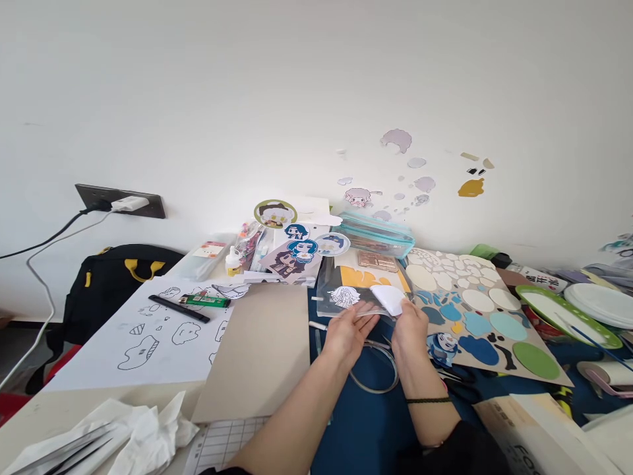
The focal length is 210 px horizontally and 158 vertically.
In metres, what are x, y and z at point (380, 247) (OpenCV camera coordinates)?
(0.161, 0.032, 0.512)

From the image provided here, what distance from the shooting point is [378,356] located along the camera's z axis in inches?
14.01

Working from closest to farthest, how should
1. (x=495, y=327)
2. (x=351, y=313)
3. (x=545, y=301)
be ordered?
(x=351, y=313) < (x=495, y=327) < (x=545, y=301)

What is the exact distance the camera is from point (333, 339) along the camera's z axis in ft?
0.996

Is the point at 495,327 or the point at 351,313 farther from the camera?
the point at 495,327

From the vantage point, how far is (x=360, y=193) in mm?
523

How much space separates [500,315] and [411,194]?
16.36 inches

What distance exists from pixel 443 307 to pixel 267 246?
16.20 inches

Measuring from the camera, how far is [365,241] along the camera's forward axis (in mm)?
515

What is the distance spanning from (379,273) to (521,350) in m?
0.312

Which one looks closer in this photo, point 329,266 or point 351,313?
point 351,313

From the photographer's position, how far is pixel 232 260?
1.485ft

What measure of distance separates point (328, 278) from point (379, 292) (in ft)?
0.356

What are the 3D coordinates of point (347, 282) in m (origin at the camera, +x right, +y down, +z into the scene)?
(0.064, 0.121, 0.421)

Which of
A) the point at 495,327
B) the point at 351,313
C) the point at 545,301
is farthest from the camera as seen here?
the point at 545,301

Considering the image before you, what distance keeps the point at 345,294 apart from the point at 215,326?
0.236 meters

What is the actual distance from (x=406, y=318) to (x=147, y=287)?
48.9 centimetres

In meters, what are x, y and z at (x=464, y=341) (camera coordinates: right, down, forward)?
(0.279, 0.260, 0.379)

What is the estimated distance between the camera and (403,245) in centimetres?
50.7

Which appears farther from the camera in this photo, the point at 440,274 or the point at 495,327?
the point at 440,274

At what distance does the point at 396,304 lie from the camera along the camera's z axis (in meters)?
0.379

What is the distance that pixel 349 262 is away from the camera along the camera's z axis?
47.3 centimetres

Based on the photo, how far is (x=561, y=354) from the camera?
1.377ft
